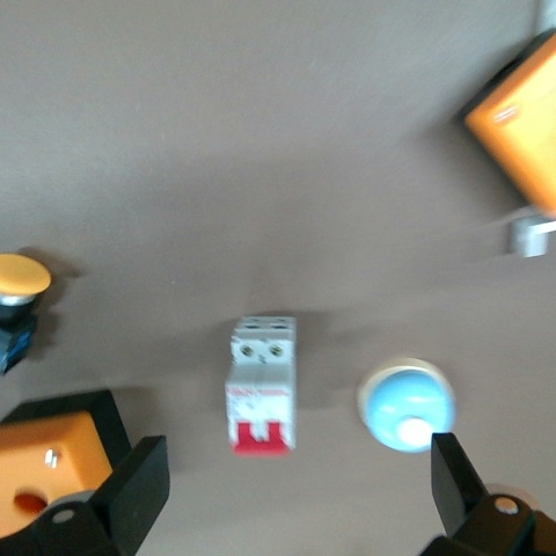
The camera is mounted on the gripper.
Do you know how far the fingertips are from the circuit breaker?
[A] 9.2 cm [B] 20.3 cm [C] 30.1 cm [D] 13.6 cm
A
